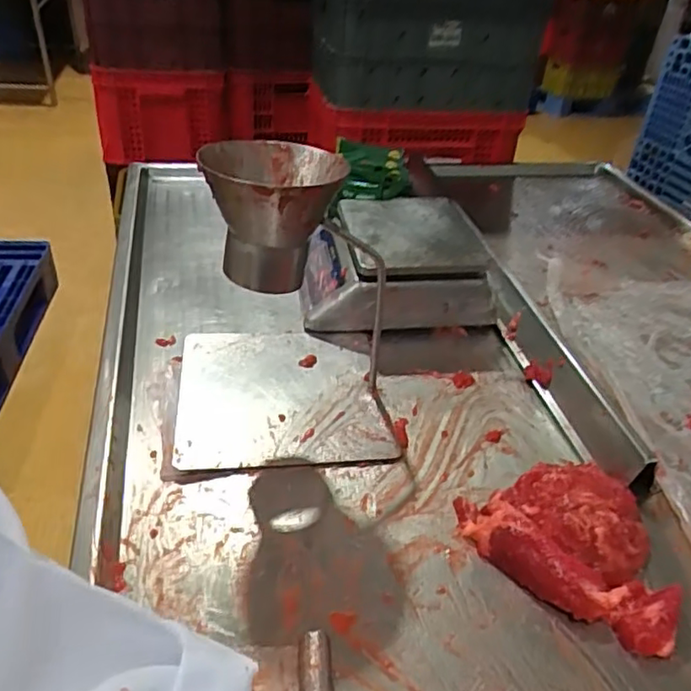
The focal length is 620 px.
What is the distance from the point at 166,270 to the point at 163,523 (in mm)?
485

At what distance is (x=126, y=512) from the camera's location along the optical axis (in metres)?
0.62

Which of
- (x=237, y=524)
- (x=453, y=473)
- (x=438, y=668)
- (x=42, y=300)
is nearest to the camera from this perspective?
(x=438, y=668)

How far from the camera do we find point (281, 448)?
68.4 centimetres

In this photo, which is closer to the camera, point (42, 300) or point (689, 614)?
point (689, 614)

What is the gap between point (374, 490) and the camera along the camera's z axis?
65.1 cm

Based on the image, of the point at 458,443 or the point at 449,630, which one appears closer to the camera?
the point at 449,630

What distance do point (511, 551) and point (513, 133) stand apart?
1.25 meters

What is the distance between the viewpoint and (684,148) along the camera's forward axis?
2.44 meters

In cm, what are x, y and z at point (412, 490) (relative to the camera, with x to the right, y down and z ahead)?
(7.1, 15.4, 65.8)

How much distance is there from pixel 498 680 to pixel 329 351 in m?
0.46

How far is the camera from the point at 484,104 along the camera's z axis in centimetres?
147.3

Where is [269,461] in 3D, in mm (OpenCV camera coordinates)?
(-82, 125, 668)

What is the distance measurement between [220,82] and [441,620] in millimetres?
1586

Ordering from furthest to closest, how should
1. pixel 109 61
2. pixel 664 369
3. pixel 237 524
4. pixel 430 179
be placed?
pixel 109 61 → pixel 430 179 → pixel 664 369 → pixel 237 524

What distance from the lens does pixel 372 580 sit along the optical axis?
0.56 metres

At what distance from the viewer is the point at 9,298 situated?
2190 mm

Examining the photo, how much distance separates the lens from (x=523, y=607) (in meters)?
0.55

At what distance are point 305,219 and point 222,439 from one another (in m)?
0.27

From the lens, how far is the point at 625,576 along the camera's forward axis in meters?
0.57

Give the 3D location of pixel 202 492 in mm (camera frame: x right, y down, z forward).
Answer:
(-147, 151, 635)

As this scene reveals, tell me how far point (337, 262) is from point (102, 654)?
2.248 ft

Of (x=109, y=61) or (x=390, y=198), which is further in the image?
(x=109, y=61)
